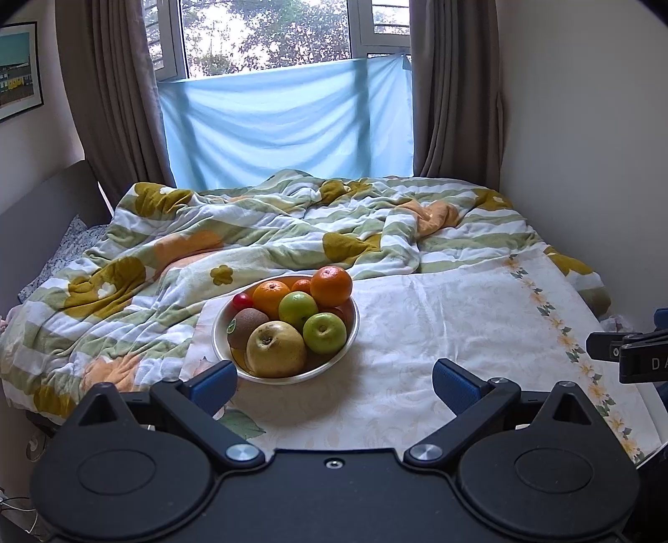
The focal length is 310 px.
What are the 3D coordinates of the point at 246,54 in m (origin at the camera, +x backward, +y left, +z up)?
(-1.140, 0.420, 1.146)

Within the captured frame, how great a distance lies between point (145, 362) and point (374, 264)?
1.958 ft

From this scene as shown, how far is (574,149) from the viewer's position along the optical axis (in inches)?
29.74

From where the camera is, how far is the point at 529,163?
1.046 m

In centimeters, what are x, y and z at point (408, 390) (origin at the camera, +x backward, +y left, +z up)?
(-34.2, -8.7, -11.4)

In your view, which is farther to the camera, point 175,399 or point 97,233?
point 97,233

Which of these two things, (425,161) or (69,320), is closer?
(69,320)

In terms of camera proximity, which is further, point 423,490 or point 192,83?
point 192,83

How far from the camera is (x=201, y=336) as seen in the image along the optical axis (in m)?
0.425

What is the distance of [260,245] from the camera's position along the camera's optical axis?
932 millimetres

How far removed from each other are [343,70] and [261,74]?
1.295 feet

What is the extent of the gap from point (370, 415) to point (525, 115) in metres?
1.338

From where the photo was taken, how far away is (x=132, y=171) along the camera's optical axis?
3.943 ft

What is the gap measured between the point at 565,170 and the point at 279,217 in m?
1.059

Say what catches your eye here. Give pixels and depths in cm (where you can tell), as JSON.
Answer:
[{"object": "large yellowish pear-like fruit", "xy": [276, 348], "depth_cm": 32.8}, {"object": "brown kiwi", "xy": [247, 328]}, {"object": "pale blue sheet", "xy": [288, 125], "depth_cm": 137.9}, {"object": "small red fruit", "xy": [242, 300], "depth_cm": 42.3}, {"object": "white floral-printed cloth", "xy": [459, 317], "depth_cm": 42.3}, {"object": "shallow round metal bowl", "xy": [349, 340], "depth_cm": 36.5}]

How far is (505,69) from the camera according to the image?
0.977 m

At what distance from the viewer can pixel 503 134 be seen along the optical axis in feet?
3.861

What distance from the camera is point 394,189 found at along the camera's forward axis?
1173 millimetres
